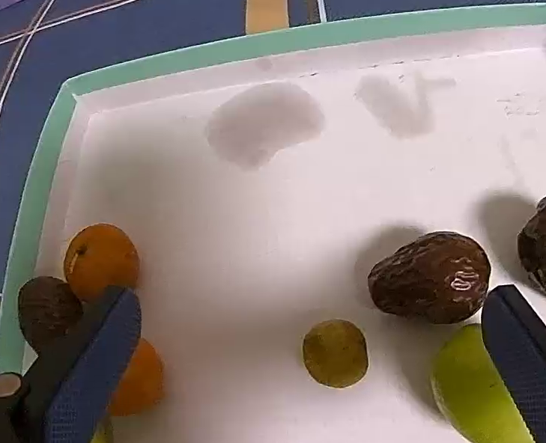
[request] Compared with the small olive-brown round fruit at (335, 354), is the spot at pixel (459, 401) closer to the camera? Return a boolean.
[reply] true
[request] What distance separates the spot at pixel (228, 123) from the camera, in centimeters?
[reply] Close to 23.0 centimeters.
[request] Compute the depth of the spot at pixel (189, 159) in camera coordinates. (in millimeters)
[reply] Close to 227 millimeters.
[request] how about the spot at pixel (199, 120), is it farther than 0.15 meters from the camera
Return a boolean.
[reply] true
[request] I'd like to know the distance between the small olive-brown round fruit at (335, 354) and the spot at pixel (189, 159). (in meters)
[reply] Around 0.124 meters.
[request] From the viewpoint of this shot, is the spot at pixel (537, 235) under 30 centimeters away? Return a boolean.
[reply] true
